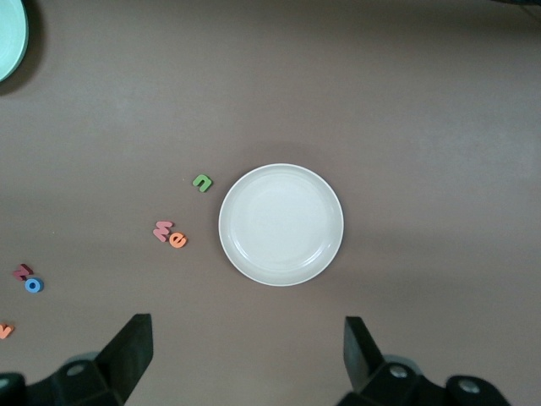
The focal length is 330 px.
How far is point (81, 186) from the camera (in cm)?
53.5
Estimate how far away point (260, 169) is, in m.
0.506
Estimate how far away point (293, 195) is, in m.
0.530
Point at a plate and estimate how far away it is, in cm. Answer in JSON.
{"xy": [281, 223], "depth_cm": 53.7}
